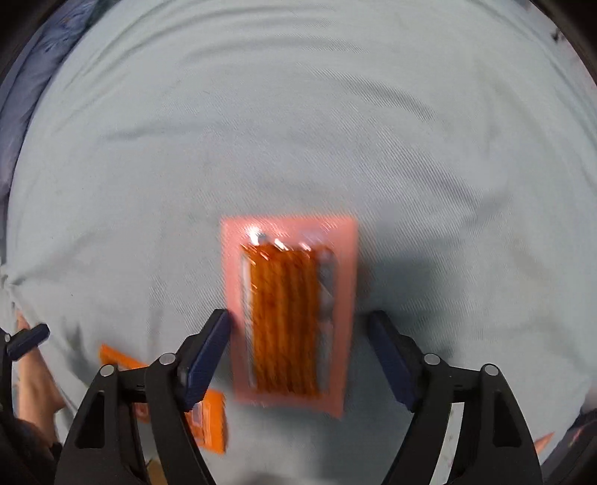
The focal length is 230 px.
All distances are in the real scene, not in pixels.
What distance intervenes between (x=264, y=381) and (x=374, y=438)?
8.2 centimetres

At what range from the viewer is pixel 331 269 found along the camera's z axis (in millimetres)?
98

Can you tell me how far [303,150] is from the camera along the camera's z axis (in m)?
0.107

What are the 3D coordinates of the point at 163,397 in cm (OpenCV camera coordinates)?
(-4.1, 4.4, 5.1)

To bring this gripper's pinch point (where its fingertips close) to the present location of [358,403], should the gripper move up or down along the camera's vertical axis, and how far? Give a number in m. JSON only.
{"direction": "down", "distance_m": 0.046}

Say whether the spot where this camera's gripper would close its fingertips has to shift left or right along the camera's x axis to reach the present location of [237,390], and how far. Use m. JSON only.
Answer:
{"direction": "left", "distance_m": 0.033}

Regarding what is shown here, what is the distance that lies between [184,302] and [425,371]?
120 millimetres

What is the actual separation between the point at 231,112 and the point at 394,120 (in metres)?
0.091

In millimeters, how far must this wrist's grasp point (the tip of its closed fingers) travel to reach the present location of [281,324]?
33

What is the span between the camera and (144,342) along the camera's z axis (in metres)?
0.119

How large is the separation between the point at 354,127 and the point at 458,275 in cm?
9.4

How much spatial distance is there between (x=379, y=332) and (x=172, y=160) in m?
0.145

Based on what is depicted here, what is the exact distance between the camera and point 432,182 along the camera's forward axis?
0.100 metres

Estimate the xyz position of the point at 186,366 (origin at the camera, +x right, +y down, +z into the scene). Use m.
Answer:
(-0.039, 0.040, 0.068)

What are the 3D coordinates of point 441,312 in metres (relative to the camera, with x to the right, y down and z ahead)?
(0.074, 0.031, 0.100)

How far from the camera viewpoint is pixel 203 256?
0.114 m

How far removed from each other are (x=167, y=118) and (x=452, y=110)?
182 millimetres

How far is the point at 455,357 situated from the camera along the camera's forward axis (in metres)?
0.098

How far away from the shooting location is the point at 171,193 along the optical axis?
116mm

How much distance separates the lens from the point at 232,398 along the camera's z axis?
0.372ft

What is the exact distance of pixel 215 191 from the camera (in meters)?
0.112

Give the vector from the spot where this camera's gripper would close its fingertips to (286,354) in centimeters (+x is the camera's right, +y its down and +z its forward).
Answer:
(-0.6, 1.0, -3.1)
